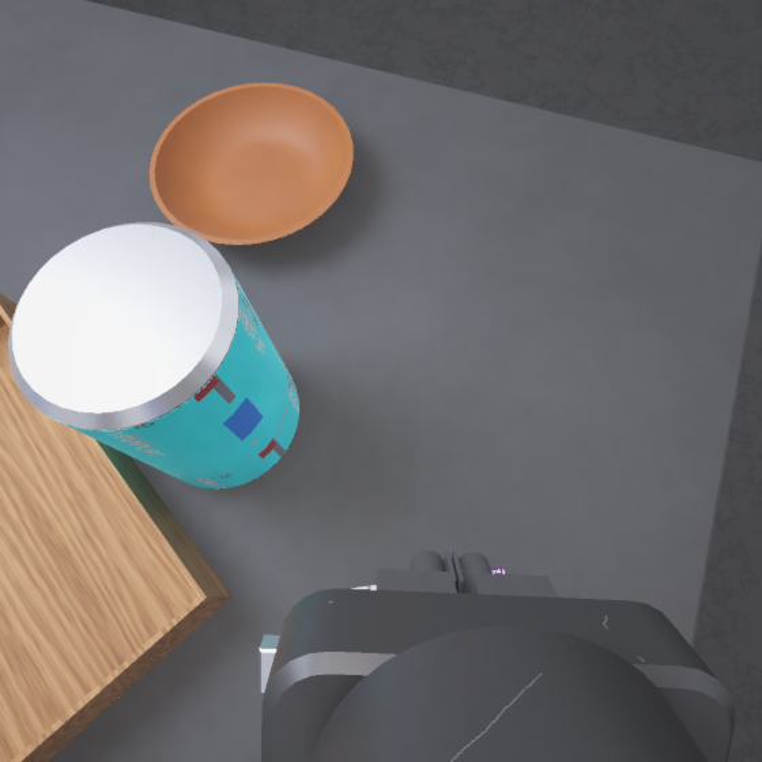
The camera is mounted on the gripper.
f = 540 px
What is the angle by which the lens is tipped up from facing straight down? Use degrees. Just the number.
21
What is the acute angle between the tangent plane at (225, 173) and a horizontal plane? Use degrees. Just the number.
0
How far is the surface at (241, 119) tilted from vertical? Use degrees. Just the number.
49
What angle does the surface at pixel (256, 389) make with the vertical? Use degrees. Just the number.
0
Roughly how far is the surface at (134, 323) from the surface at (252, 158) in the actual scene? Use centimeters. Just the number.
19.6
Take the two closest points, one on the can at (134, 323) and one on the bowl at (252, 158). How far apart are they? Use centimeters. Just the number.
4.9
